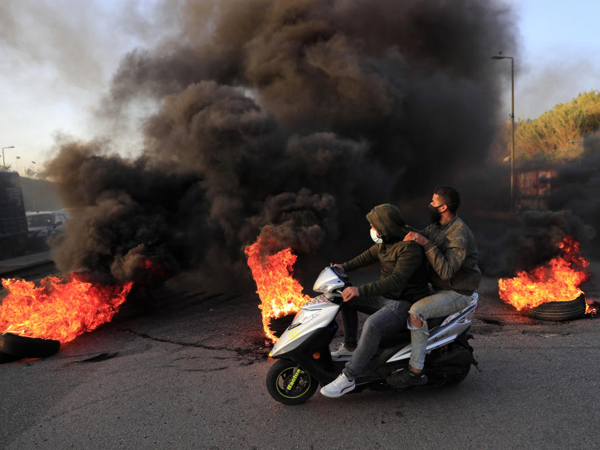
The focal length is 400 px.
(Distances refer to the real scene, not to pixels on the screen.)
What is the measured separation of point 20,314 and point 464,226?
6079 millimetres

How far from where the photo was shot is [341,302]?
3.48 m

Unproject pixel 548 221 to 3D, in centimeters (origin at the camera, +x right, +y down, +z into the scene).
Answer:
(500, -6, 798)

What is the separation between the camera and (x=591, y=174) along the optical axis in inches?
697

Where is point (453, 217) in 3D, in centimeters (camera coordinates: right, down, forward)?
(136, -7, 353)

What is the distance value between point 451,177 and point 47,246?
18.6 meters

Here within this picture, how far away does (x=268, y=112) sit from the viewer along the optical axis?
9986mm

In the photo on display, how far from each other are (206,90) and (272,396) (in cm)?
819

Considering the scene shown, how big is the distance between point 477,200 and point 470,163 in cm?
351

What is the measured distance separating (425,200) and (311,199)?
837 cm

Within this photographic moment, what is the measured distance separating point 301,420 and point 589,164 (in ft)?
71.3

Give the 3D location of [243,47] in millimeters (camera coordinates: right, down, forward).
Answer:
(-1918, -6011, 13434)

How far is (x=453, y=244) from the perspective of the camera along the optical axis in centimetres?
332

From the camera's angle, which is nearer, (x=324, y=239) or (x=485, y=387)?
(x=485, y=387)

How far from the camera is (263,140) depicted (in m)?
9.39

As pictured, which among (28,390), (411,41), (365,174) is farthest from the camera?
(411,41)

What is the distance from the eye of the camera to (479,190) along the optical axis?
20.8 m

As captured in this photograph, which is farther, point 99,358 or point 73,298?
point 73,298

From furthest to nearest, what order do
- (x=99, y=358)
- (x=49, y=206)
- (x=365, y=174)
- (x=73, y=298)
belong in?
(x=49, y=206)
(x=365, y=174)
(x=73, y=298)
(x=99, y=358)

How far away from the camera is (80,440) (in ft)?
10.3

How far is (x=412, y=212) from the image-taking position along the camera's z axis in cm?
1502

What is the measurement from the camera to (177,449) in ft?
9.66

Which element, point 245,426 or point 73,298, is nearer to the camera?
point 245,426
